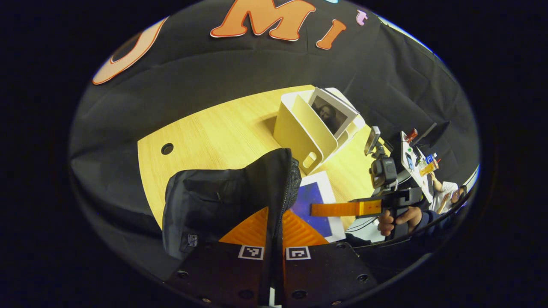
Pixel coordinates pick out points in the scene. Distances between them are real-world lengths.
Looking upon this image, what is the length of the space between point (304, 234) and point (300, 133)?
0.335 m

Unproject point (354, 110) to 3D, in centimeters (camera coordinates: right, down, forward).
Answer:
(24.6, -16.0, 33.4)

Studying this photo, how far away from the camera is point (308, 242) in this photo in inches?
2.99

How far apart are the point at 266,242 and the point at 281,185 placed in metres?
0.070

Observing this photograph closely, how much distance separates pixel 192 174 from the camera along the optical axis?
1.114ft

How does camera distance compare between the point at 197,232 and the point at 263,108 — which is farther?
the point at 263,108

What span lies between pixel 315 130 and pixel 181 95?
52.8 cm

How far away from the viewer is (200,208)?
303 millimetres

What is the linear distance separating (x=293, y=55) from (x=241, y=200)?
71.2cm

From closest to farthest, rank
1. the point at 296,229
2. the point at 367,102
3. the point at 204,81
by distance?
the point at 296,229 < the point at 204,81 < the point at 367,102

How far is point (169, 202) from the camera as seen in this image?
0.276 meters

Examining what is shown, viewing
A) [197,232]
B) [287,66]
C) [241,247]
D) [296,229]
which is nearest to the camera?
[241,247]

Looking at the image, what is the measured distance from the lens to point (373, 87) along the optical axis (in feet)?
2.115

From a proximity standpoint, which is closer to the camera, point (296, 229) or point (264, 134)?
point (296, 229)

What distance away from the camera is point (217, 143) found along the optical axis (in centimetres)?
48.4

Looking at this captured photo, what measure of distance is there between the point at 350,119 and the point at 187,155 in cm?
57.0

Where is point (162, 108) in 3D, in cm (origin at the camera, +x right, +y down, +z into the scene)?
(-43.6, -22.2, 37.8)

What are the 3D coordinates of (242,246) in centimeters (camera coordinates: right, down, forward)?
(-1.8, 6.3, 6.7)

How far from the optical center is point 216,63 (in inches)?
13.56

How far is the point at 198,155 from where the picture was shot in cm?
44.7

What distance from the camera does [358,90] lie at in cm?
75.9

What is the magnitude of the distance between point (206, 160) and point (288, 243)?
0.443 m
